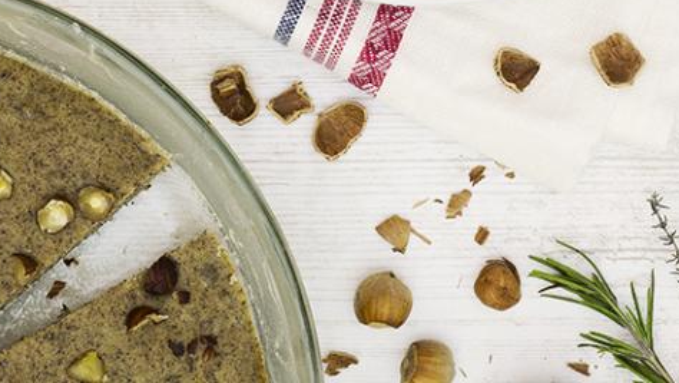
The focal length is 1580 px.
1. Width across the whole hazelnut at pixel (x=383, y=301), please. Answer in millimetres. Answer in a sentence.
The physical width of the whole hazelnut at pixel (x=383, y=301) comes out to 19 millimetres.
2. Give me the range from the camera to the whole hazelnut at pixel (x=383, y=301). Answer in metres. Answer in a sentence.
Measured from the camera, the whole hazelnut at pixel (x=383, y=301) is 0.520 metres away.
